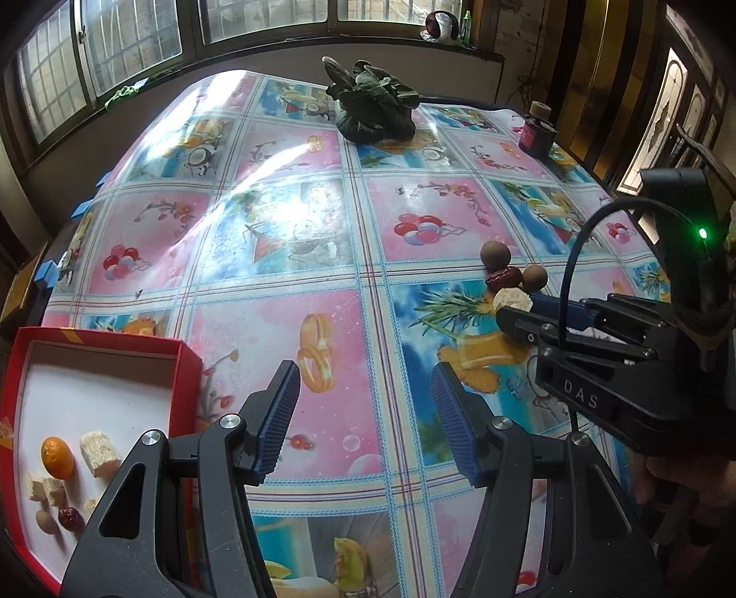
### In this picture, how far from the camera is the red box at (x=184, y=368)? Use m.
0.14 meters

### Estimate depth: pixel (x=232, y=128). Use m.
0.30 meters

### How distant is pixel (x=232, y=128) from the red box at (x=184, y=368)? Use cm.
33 centimeters

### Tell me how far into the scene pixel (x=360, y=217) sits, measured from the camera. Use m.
0.24 meters

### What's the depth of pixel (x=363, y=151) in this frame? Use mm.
321 millimeters

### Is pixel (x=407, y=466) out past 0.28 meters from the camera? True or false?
false

